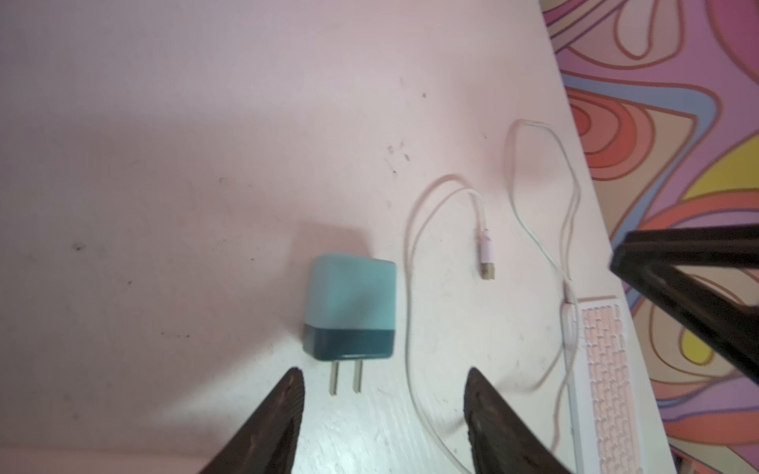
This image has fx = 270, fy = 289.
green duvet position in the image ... Not found
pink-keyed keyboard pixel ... (608, 377)
